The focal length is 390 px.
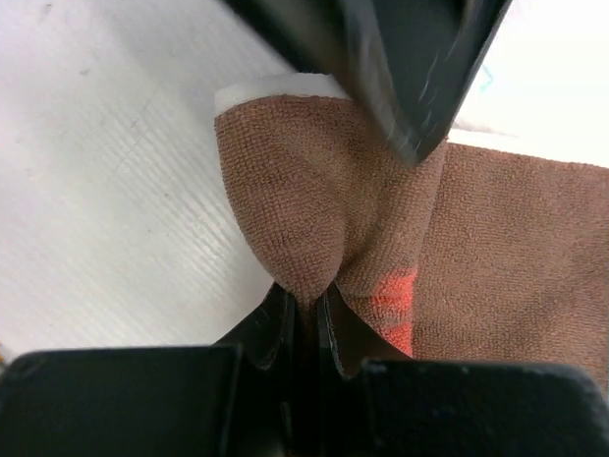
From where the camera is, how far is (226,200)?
159mm

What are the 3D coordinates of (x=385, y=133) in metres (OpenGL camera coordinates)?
(0.018, 0.021, -0.085)

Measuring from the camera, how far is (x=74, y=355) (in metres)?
0.03

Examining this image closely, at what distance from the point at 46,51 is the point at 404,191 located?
14.0 cm

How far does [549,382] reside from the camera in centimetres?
3.2

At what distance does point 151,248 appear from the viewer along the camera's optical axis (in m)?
0.16

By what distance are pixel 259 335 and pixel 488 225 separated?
113 millimetres

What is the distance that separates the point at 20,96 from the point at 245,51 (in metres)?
0.09

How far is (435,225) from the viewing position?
0.15 metres

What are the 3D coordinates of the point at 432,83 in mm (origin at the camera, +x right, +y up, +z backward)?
(27, 31, -81)

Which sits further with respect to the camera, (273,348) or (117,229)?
(117,229)

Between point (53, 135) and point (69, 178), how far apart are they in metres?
0.02

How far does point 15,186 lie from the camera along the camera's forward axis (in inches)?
6.01

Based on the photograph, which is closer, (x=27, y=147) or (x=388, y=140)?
(x=388, y=140)

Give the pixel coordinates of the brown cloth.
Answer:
(293,220)

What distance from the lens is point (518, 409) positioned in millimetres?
30

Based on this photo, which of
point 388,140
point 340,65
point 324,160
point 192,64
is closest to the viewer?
point 340,65

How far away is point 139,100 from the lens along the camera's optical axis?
0.15 meters
